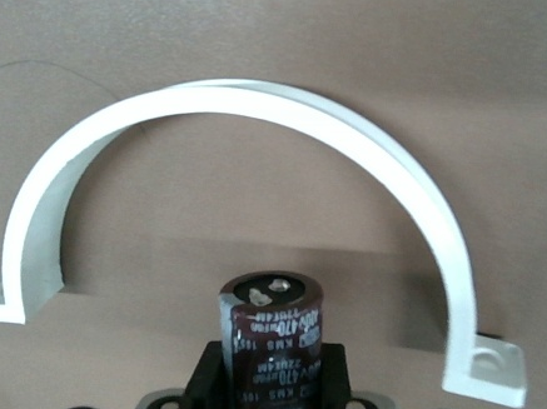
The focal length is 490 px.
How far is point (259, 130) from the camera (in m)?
0.159
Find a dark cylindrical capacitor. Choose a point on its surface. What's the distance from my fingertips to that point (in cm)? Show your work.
Where the fingertips would meet: at (273, 387), depth ~ 16.4 cm
Dark cylindrical capacitor: at (270, 310), depth ~ 12.8 cm
Forward = object depth - fingertip depth = 12.8 - 16.4 = -3.6 cm
Right of the fingertips ~ 0.2 cm
Down from the fingertips ~ -3.4 cm
Straight-line distance = sqrt(forward**2 + right**2 + down**2) = sqrt((-3.6)**2 + 0.2**2 + (-3.4)**2) = 5.0 cm
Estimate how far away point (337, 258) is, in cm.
17.1
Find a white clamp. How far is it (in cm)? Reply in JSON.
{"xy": [485, 368], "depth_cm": 15.6}
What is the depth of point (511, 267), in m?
0.163
